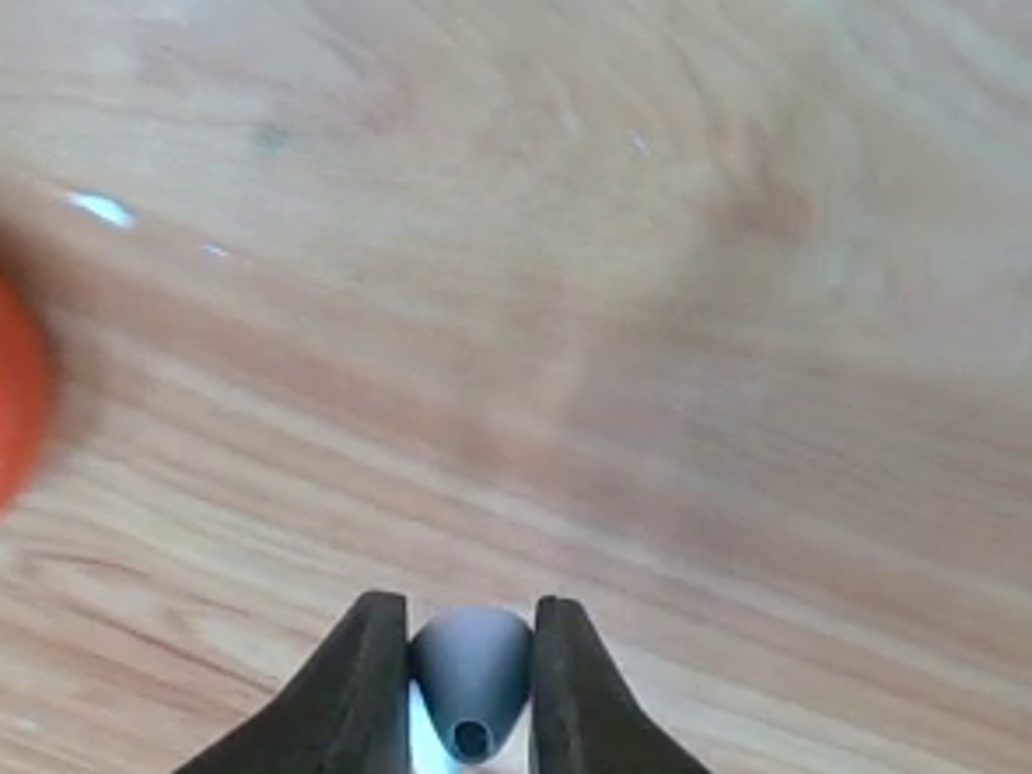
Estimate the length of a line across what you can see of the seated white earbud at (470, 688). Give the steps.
Real span ≈ 1.6 cm
Opposite edges: (470, 607), (470, 765)
Span in the image = 765 - 607 = 158 px
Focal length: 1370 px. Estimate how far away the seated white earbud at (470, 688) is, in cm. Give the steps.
Distance = focal length × real span / span in the image = 1370 × 1.6 / 158 = 13.9 cm
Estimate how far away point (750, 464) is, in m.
0.182
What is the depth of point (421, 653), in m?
0.140
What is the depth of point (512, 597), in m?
0.199
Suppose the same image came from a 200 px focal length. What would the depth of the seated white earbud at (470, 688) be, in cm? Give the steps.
Distance = focal length × real span / span in the image = 200 × 1.6 / 158 = 2.0 cm
